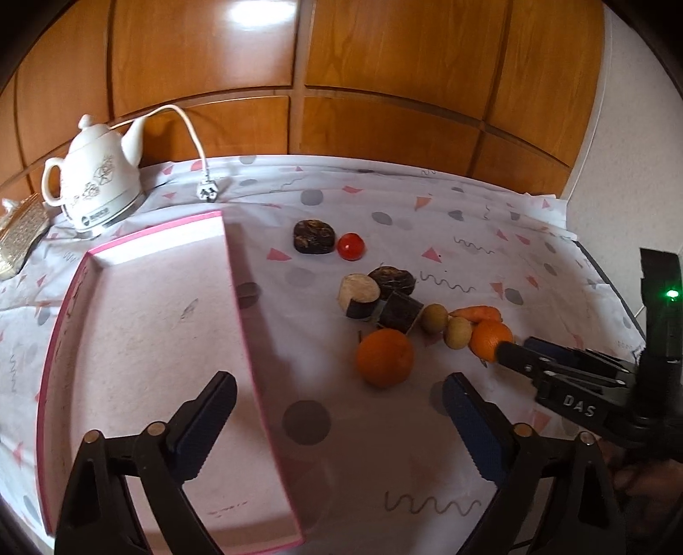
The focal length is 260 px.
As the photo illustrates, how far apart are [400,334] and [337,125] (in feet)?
1.32

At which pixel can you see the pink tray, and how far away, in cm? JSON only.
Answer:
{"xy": [170, 341], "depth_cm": 17.2}

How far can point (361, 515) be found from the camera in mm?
112

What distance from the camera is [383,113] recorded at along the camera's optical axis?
1.258ft

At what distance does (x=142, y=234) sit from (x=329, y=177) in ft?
0.96

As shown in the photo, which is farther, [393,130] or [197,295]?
[393,130]

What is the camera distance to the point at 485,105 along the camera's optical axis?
36.0 cm

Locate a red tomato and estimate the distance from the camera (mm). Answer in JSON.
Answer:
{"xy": [351, 246], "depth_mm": 261}

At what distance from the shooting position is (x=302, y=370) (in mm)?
176

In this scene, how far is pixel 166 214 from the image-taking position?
0.27 m

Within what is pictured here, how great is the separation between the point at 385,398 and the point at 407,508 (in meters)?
0.08

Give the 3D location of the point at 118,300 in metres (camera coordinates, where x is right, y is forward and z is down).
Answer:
(-0.215, 0.190, 0.002)

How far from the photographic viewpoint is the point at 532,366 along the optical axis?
0.14 m

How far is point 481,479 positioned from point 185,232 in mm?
349

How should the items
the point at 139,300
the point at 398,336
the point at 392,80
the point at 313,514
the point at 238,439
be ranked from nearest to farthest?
the point at 313,514 → the point at 238,439 → the point at 398,336 → the point at 139,300 → the point at 392,80

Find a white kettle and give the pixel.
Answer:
(98, 184)

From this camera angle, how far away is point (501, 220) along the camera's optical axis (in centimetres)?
38.3

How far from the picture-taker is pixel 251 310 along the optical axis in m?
0.20

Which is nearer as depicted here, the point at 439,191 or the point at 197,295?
the point at 197,295

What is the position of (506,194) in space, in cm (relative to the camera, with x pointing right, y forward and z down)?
(38.7, 48.2, -23.8)
